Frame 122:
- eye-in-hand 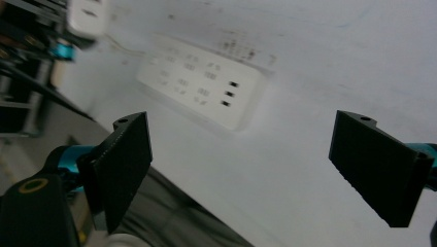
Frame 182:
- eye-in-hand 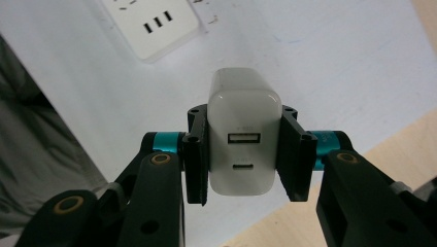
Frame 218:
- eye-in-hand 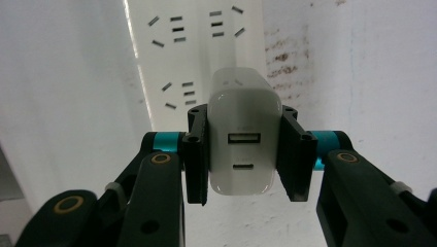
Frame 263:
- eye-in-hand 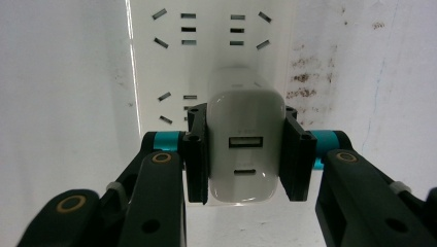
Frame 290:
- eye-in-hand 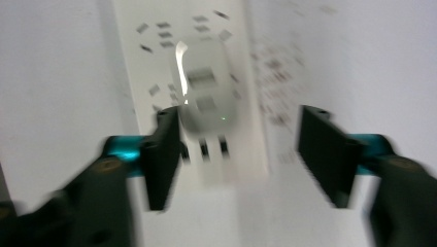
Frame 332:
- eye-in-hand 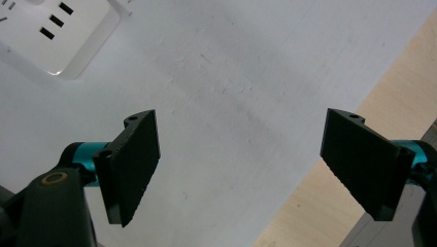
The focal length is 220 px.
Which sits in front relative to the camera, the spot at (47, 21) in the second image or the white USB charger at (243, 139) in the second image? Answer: white USB charger at (243, 139) in the second image
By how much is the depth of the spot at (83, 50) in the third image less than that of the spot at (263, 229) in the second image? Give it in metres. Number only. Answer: 0.185
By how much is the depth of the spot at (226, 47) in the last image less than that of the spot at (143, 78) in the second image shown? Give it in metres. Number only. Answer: 0.054
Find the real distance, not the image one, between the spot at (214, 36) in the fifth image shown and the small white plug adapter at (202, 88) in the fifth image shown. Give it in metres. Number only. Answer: 0.035
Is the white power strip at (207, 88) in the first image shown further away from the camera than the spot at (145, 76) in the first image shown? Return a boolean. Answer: False
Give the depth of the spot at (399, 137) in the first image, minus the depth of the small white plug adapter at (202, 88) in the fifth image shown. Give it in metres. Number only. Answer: 0.080
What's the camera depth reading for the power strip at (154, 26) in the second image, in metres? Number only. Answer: 0.268
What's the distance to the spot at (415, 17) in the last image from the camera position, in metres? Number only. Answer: 0.271
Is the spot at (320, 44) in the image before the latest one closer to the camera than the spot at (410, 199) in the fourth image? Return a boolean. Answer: False
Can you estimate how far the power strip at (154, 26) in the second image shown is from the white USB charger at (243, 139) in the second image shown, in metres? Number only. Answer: 0.227
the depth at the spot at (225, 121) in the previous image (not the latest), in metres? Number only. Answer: 0.158
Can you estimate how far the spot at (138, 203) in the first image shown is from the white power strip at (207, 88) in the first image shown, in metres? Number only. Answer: 0.390
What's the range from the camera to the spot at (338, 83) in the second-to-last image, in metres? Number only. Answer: 0.183
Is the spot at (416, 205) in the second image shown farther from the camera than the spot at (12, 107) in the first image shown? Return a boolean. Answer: False
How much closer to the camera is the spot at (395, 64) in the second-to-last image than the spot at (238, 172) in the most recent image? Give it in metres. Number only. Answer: 0.078
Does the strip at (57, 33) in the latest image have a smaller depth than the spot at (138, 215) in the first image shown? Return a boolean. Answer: True
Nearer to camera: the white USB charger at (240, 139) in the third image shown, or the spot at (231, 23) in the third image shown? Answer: white USB charger at (240, 139) in the third image shown
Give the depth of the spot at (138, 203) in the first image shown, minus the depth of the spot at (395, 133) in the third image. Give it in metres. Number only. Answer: 0.347
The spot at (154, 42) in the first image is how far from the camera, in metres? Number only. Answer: 0.375
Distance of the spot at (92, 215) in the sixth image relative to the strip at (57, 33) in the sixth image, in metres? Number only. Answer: 0.189
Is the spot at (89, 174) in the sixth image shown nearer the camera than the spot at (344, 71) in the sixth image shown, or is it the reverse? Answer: spot at (89, 174) in the sixth image shown
